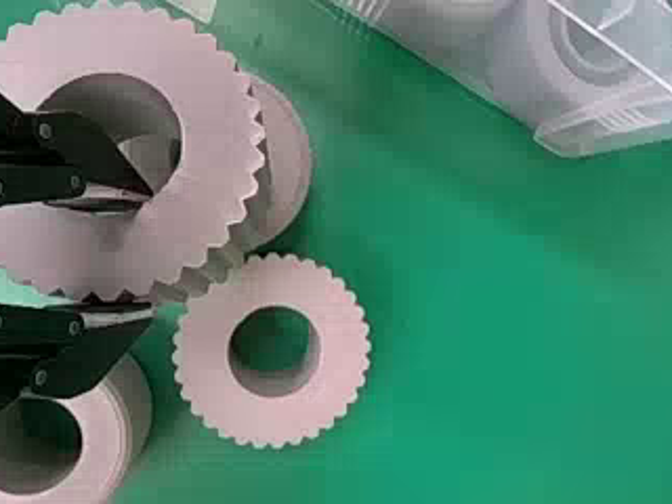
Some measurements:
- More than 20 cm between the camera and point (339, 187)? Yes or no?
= Yes.
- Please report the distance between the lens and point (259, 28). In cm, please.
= 28.7
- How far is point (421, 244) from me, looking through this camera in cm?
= 30.8
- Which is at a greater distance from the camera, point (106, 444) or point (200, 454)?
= point (200, 454)
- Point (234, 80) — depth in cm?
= 15.2
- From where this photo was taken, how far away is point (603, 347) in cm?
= 33.5
